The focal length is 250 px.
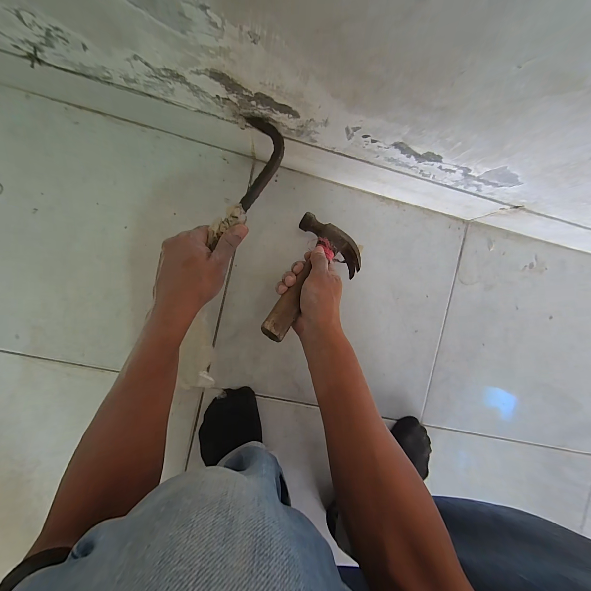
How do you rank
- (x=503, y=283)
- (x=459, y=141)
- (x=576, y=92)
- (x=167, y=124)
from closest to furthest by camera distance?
(x=576, y=92) → (x=459, y=141) → (x=167, y=124) → (x=503, y=283)

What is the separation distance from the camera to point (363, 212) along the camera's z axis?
0.453 metres

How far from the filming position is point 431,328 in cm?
47.7

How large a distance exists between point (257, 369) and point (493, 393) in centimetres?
45.6

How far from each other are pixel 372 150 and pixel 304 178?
0.455ft

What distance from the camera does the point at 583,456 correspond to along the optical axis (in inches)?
20.62

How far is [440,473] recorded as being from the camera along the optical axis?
0.474 m

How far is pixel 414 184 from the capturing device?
385 mm

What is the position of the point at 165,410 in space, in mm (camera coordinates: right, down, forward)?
(-151, 133, 294)

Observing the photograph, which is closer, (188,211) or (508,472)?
(188,211)

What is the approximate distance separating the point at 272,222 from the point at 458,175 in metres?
0.277

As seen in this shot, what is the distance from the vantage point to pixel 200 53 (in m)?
0.241

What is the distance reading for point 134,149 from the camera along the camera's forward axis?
40.5 centimetres

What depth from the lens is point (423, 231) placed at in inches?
18.42

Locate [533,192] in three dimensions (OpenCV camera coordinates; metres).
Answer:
(0.319, -0.137, 0.340)

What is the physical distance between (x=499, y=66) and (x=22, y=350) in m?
0.676

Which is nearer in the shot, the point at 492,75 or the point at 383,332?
the point at 492,75

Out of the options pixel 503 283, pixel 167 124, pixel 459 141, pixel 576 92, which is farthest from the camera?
pixel 503 283

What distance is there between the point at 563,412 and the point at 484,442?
18.8 centimetres

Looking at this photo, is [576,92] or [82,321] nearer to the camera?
[576,92]

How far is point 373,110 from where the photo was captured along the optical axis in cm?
26.2

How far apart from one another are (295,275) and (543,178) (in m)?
0.325

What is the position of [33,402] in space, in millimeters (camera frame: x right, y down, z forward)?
(-421, 171, 408)
